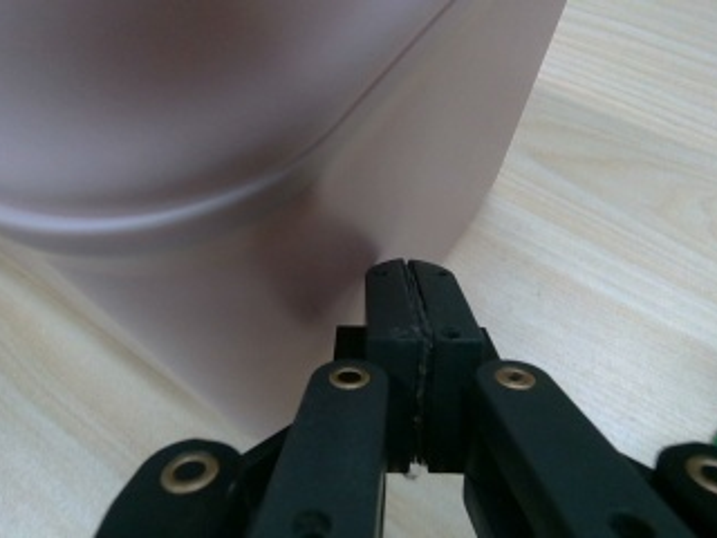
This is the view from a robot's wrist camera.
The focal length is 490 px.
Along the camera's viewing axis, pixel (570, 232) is 20 centimeters out.
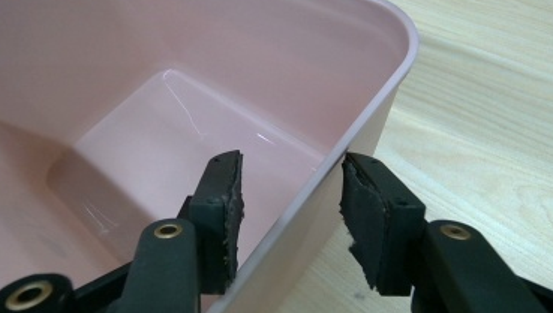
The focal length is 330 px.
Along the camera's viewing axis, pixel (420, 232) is 7 centimeters out.
